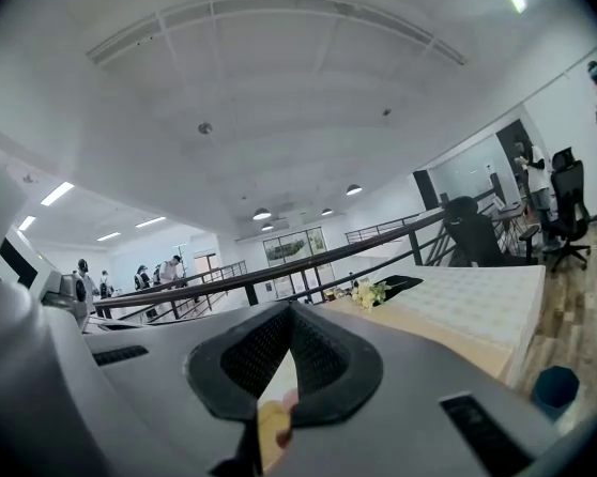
The range from the camera to the spot at pixel x=315, y=282 is 8.48 m.
Of the spot at pixel x=360, y=149 and the spot at pixel x=318, y=108, the more distant from the viewpoint is the spot at pixel x=360, y=149.
The camera sees the spot at pixel x=399, y=139 at a depth of 3.62 m.
The spot at pixel x=249, y=180 has a depth from the camera of 4.49 m.
The spot at pixel x=399, y=139 lies at a distance from the spot at pixel x=403, y=173 of about 1.00 m.
Looking through the camera, the spot at pixel x=403, y=173 is about 4.09 m away.
